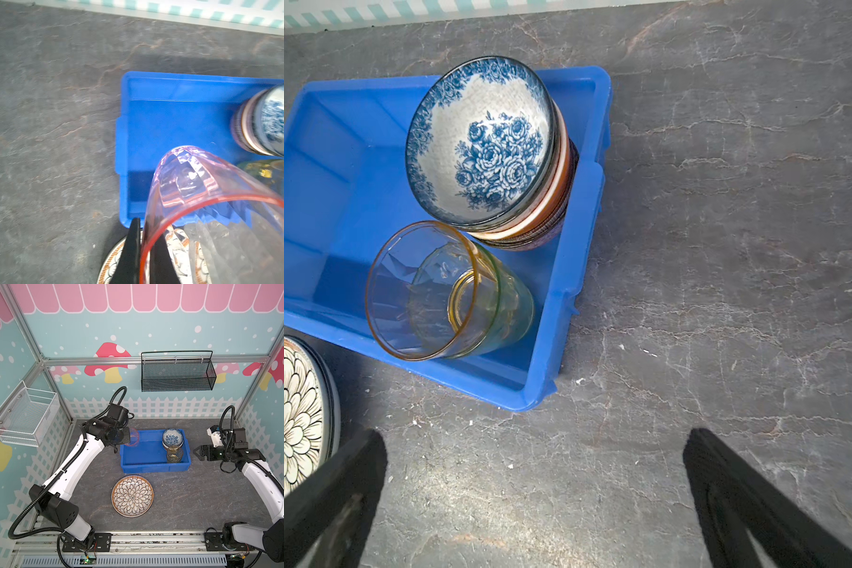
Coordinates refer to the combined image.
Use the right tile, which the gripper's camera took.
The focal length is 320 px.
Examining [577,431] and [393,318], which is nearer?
[393,318]

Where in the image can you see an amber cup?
(427, 290)

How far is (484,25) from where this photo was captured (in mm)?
423

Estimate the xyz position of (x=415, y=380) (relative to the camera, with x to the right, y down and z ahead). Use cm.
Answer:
(-16.4, 9.5, 32.6)

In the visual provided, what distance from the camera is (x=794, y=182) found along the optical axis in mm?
291

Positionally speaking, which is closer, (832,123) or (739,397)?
(739,397)

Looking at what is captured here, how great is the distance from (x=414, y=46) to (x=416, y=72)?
1.95 inches

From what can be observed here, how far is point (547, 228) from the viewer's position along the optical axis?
25.1 cm

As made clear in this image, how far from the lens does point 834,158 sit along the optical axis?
0.29 m

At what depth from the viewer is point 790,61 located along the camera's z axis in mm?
315

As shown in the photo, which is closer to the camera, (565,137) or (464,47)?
(565,137)

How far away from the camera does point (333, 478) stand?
0.07 m

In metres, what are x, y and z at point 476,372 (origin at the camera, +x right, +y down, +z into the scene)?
(-0.066, 0.058, 0.223)

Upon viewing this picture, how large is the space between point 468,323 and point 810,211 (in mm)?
287

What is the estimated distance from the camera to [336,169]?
376 millimetres

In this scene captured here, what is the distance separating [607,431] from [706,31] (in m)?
0.39

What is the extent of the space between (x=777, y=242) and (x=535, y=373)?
22.6cm

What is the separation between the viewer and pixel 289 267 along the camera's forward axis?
34.5 centimetres
